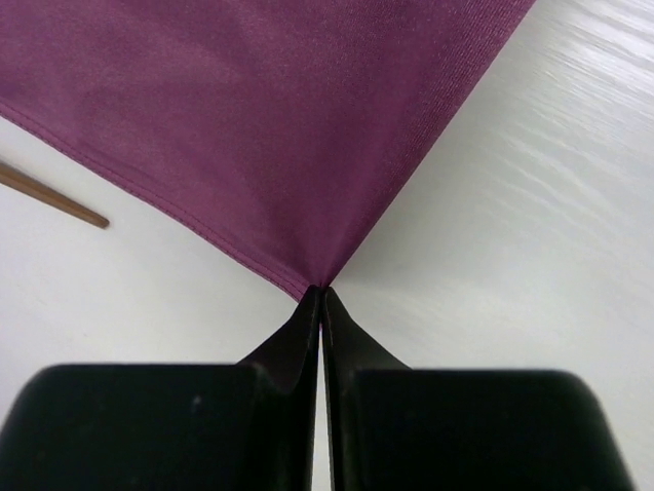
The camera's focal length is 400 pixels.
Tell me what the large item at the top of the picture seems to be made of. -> Woven fabric
How far away from the viewer does pixel (x=223, y=286) sit? -> ~18.3 centimetres
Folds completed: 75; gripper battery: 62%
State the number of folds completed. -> 75 folds
camera distance: the cloth at (x=256, y=122) less than pixel (x=37, y=316)? -> yes
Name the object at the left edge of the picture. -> It is a thin brown stick with a rounded tip, possibly a chopstick.
Work out how far pixel (x=637, y=443) is from the camera's viewpoint. -> ~15.3 centimetres
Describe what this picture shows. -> A black two-fingered gripper is at the corner of a purple cloth on a white surface, with the end of a thin brown stick visible at the left.
